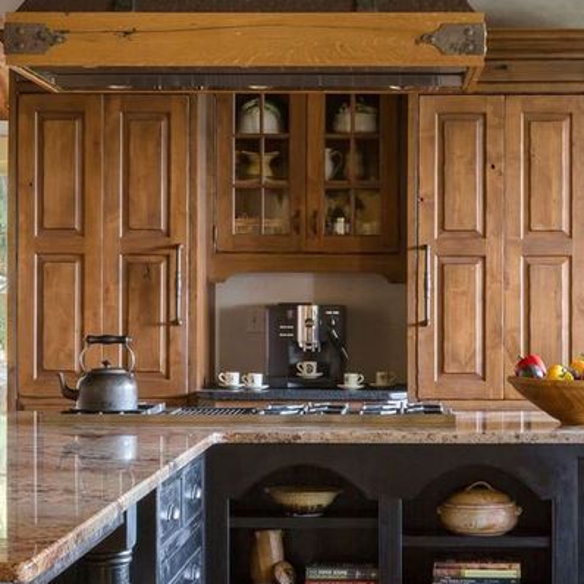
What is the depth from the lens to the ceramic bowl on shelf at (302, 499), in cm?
326.4
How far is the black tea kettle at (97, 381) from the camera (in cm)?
359.4
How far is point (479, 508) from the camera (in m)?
3.236
